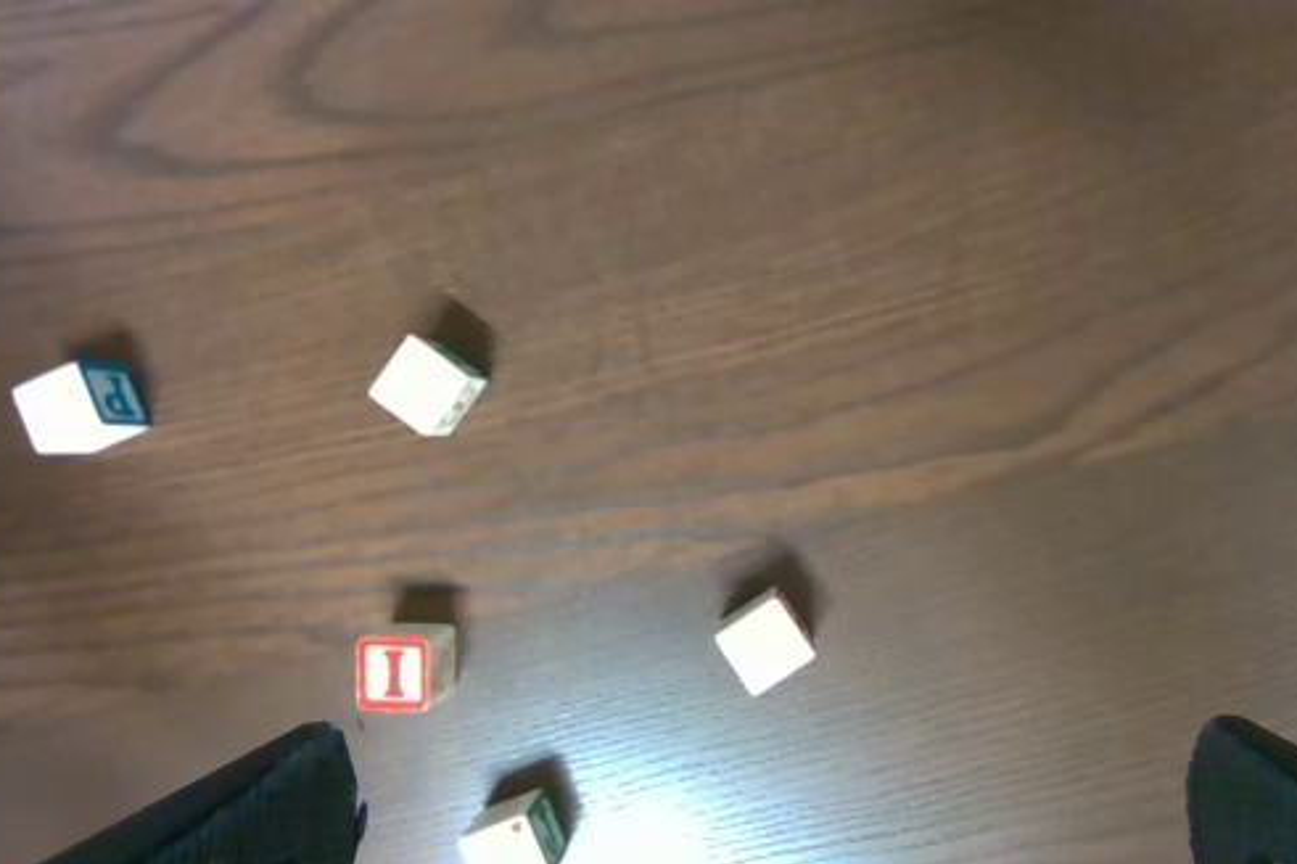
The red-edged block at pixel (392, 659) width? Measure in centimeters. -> 3.0cm.
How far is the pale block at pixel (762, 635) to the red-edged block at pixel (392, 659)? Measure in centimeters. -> 15.1cm.
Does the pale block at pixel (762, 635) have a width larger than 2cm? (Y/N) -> Y.
